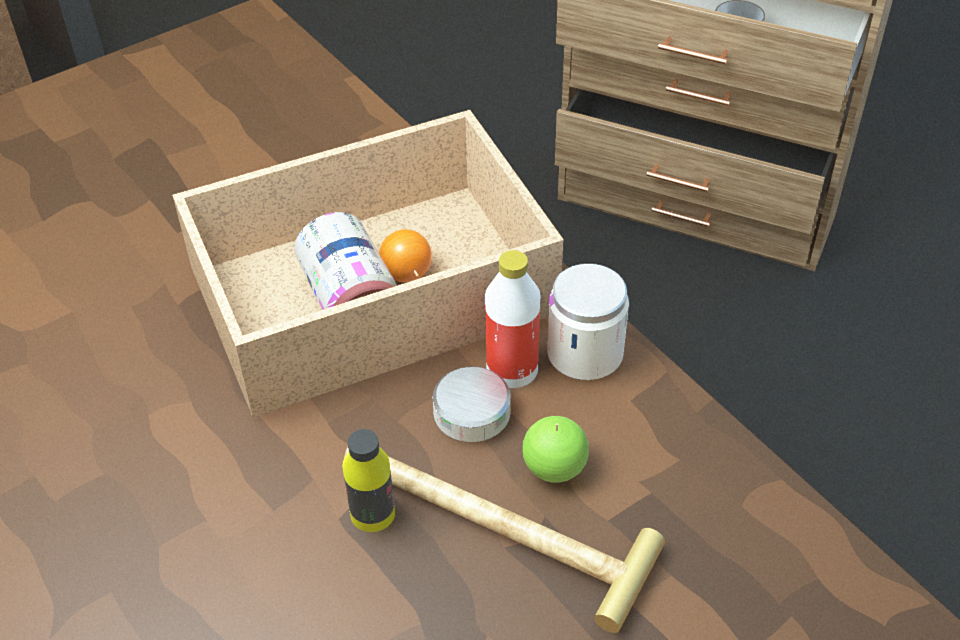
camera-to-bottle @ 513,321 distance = 1.3 metres
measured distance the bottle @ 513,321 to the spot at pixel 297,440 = 0.3 metres
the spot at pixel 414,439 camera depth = 1.3 metres
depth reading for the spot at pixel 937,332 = 2.5 metres
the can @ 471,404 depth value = 1.3 metres
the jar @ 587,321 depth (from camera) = 1.3 metres
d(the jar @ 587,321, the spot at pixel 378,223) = 0.4 metres
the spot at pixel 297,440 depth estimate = 1.3 metres
